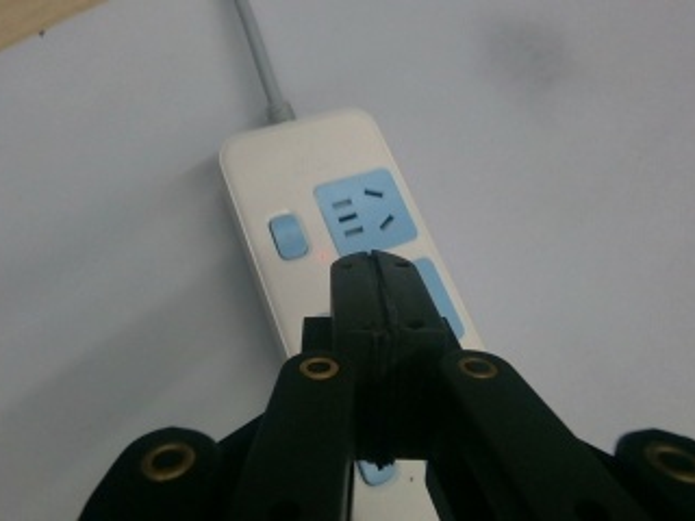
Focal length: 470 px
Q: What depth does the camera see the spot at (100, 318) at in mm?
A: 187 millimeters
Q: Which one's further back, the spot at (526, 283) or the spot at (444, 24)?
A: the spot at (444, 24)
Q: The spot at (470, 493) is how far from the camera in mm?
A: 65 millimeters
